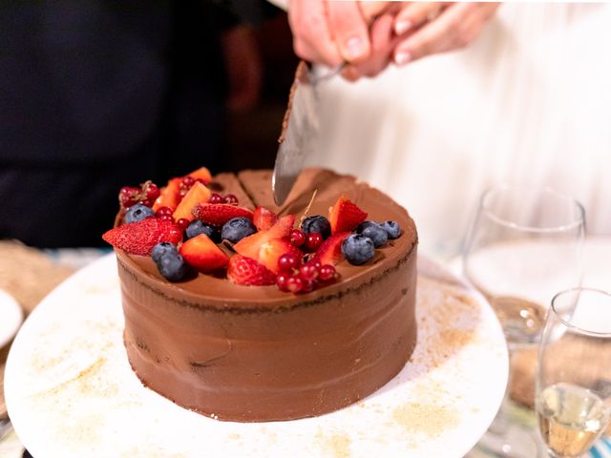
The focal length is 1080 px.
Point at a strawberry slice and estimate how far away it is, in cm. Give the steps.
Position in the image: (143, 236)
Endpoints: (104, 239), (181, 230)
Apparent size = √((181 − 104)² + (239 − 230)²) = 78 px
Physical size ≈ 4.4 cm
Distance = focal length × physical size ÷ apparent size = 1080 × 4.4 ÷ 78 = 60.9 cm
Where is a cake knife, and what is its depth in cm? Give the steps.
Position in the image: (298, 127)
Endpoints: (279, 205), (315, 66)
Apparent size = √((315 − 279)² + (205 − 66)²) = 144 px
Physical size ≈ 9.3 cm
Distance = focal length × physical size ÷ apparent size = 1080 × 9.3 ÷ 144 = 69.8 cm
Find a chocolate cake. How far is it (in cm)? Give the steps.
Position in the image: (276, 323)
Endpoints: (130, 361), (413, 281)
Apparent size = √((413 − 130)² + (361 − 281)²) = 294 px
Physical size ≈ 16.5 cm
Distance = focal length × physical size ÷ apparent size = 1080 × 16.5 ÷ 294 = 60.6 cm
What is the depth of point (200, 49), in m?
0.986
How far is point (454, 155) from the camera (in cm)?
96.7
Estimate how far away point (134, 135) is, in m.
0.905
